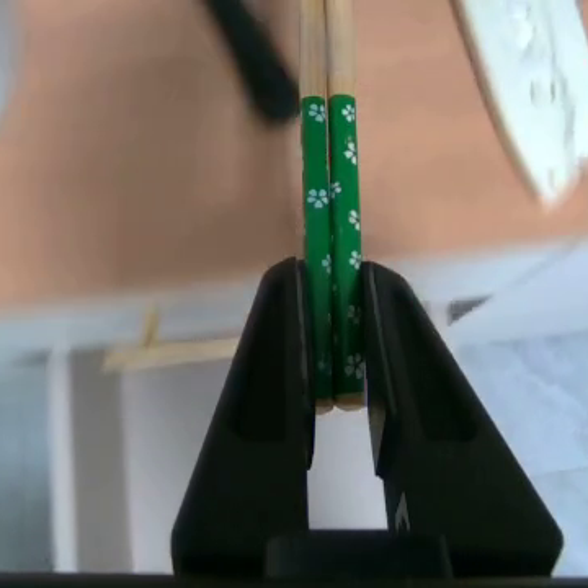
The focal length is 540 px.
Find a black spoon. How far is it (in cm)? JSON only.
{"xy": [247, 66], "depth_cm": 20.7}
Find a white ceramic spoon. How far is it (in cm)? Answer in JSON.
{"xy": [528, 82], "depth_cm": 20.5}
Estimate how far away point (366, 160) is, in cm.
19.9
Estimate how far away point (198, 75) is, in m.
0.21
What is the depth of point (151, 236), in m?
0.20
